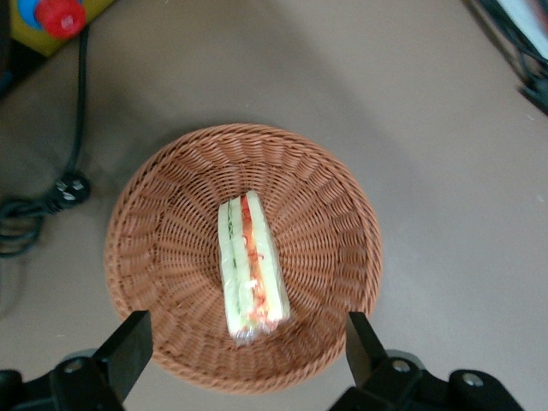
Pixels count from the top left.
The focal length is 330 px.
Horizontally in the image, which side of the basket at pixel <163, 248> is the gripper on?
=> Right
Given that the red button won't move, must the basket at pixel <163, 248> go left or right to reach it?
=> Left
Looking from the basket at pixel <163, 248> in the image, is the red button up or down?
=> Up
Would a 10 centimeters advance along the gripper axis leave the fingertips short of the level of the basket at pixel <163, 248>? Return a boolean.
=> True
